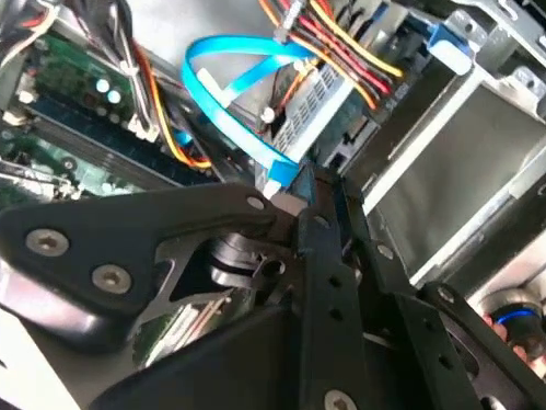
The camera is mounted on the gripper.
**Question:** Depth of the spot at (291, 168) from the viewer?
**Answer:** About 0.158 meters.

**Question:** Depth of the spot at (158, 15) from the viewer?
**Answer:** About 0.297 meters.

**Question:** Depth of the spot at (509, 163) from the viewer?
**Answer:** About 0.209 meters.

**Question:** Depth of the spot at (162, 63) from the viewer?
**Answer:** About 0.313 meters.

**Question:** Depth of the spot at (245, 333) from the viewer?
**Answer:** About 0.077 meters.

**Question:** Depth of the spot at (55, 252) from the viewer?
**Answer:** About 0.071 meters.

